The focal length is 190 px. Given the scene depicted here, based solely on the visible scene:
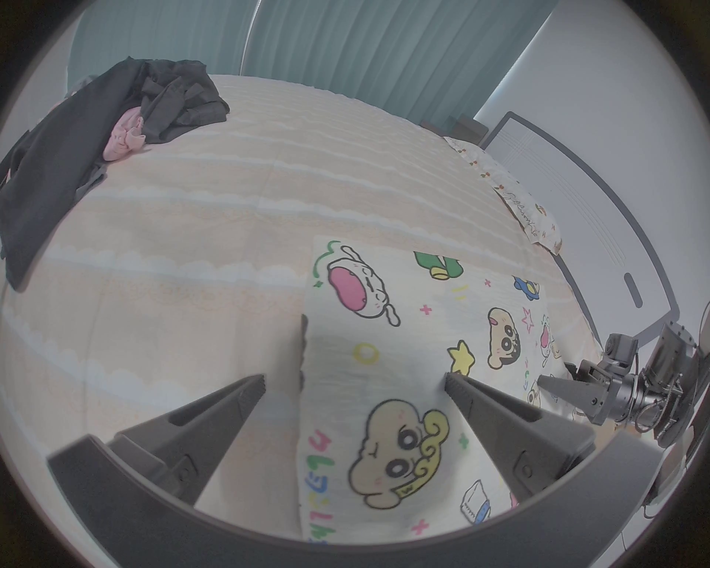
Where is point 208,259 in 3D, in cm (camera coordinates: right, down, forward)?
(-10.0, -1.7, 11.1)

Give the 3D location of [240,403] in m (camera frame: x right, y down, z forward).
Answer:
(-0.048, 0.051, 0.066)

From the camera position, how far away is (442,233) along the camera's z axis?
0.24 m

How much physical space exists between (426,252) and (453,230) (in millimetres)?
97

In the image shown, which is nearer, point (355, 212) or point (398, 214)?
point (355, 212)

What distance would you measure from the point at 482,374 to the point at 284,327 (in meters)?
0.12

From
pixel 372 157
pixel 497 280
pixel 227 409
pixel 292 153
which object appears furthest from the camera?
pixel 372 157

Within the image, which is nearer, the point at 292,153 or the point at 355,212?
the point at 355,212

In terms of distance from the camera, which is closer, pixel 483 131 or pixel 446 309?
pixel 446 309

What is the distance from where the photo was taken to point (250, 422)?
0.248 ft

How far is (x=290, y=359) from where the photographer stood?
0.328 feet

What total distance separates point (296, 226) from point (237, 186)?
77 mm

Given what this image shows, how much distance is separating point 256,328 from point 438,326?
0.11 metres

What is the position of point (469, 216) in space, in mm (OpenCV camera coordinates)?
(224, -131, 325)

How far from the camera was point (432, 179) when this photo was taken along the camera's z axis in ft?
1.16

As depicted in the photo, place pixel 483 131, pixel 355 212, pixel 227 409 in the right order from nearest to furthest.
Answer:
pixel 227 409 → pixel 355 212 → pixel 483 131

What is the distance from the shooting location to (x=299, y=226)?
154 mm

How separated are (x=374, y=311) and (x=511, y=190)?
86.1cm

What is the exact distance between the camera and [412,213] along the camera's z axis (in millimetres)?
234

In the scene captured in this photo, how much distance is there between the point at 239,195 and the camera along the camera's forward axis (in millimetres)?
148

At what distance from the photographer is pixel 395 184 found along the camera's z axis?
0.865 feet

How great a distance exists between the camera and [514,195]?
56.1 cm
